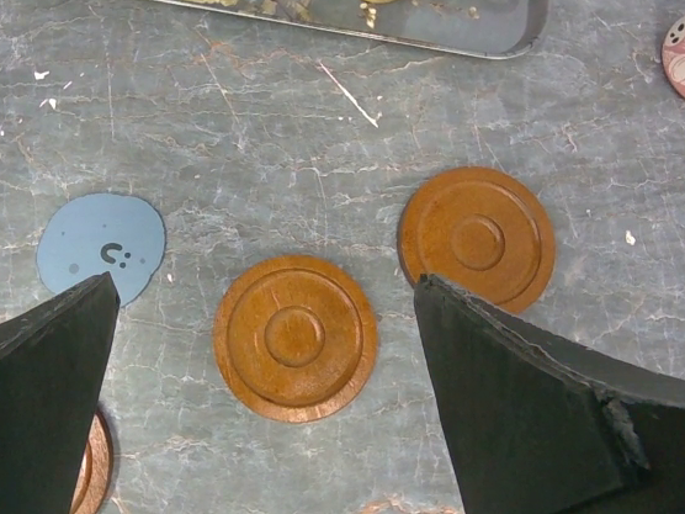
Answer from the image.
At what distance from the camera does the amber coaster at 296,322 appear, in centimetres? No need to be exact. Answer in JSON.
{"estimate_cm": 36}
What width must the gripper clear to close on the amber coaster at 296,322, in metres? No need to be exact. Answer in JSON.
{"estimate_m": 0.11}
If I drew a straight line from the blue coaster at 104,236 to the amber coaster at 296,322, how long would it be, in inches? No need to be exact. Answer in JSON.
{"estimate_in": 6}
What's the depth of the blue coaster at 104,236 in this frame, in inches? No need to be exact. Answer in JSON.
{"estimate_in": 15}
